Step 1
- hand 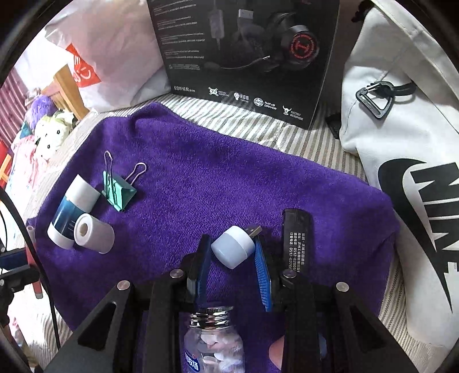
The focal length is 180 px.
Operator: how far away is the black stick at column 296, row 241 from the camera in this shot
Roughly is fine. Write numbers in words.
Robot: Eleven centimetres
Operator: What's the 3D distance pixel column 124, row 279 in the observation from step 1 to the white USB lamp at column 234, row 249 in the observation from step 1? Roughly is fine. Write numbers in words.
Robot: Ten centimetres
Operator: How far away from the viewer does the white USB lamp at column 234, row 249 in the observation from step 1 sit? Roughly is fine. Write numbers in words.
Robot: Eleven centimetres
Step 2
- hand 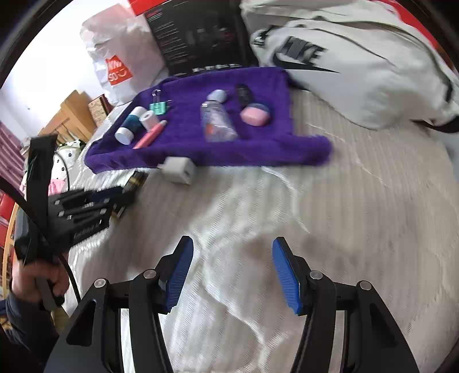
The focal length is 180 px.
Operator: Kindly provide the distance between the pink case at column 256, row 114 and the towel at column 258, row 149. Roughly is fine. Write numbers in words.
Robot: Eight centimetres
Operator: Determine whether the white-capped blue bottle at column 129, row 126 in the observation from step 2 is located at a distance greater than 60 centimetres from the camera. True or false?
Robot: False
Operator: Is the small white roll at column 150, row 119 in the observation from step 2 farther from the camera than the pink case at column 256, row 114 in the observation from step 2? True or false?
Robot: True
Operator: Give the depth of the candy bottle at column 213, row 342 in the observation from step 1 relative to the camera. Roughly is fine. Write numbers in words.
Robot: Seven centimetres
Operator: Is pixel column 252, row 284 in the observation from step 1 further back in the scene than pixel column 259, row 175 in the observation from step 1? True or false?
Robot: False
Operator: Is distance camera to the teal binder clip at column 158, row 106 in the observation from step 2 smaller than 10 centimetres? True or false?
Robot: False
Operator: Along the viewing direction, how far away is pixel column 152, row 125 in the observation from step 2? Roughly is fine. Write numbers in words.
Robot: Twenty-seven centimetres
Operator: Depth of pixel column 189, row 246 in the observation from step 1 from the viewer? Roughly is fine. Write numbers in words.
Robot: Thirteen centimetres
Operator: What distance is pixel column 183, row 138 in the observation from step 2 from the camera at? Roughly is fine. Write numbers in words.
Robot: Twenty-five centimetres
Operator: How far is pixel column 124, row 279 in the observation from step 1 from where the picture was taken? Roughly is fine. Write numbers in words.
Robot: Twelve centimetres
